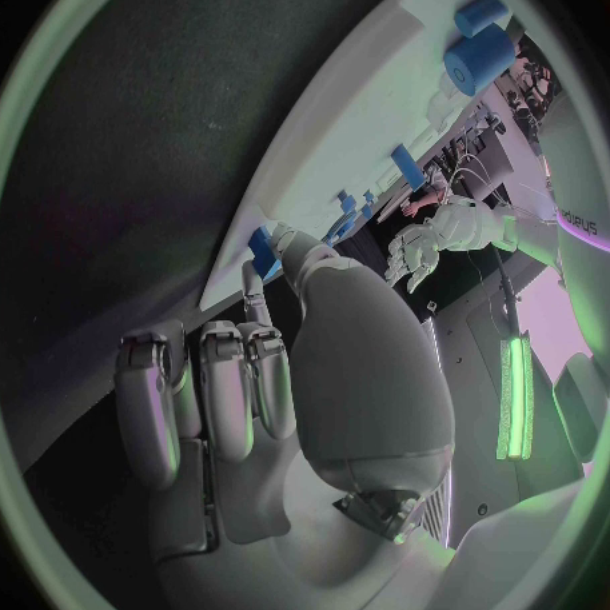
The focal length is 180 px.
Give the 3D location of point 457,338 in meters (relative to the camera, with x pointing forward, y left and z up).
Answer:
(1.771, -1.904, -0.335)

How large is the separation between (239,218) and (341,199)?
0.279 feet

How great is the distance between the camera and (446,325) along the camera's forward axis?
2.11m

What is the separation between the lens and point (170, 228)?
70 mm

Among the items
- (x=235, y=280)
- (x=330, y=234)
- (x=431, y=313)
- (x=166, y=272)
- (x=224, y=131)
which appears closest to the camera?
(x=224, y=131)

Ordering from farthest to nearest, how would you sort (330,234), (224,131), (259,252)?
1. (330,234)
2. (259,252)
3. (224,131)

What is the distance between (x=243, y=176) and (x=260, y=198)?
0.53 inches

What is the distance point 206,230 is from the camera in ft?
0.30

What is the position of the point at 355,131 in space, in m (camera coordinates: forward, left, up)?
(0.073, -0.026, 0.070)

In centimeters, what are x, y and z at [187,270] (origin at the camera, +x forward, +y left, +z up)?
(10.6, 8.0, 1.9)

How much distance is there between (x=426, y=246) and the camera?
0.36 meters

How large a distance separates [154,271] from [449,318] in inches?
118.75

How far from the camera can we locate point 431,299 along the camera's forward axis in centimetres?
248.4

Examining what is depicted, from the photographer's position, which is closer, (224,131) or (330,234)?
(224,131)

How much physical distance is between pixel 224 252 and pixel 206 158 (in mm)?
60

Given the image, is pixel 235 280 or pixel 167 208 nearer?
pixel 167 208

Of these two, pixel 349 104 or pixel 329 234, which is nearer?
pixel 349 104

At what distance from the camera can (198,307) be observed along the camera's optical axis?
16.8 centimetres

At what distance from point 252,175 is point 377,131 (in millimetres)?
78

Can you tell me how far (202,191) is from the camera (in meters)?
0.07

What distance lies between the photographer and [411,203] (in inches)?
59.11

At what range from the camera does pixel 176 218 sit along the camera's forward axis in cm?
6.9

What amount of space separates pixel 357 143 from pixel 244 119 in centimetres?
6.3
